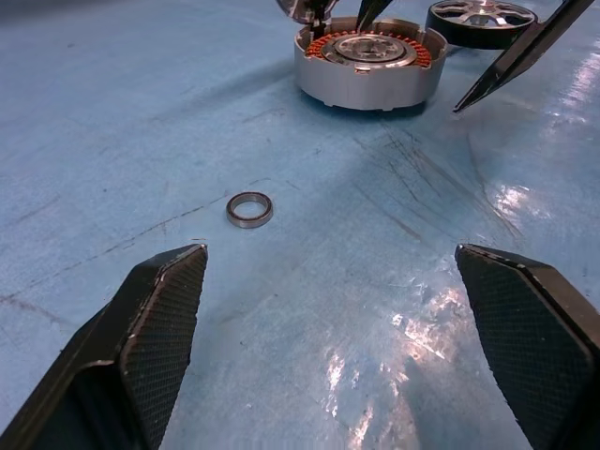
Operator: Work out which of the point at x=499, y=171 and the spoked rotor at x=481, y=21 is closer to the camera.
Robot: point at x=499, y=171
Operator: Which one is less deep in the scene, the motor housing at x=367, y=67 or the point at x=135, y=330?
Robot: point at x=135, y=330
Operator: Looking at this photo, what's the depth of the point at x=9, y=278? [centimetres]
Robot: 13.8
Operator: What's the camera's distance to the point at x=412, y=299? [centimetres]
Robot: 13.4
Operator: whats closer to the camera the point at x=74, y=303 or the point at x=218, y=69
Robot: point at x=74, y=303
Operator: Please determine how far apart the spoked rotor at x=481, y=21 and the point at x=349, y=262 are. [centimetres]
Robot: 27.3
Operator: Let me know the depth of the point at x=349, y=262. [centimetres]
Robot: 14.6
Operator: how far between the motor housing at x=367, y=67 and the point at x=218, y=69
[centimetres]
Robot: 12.2
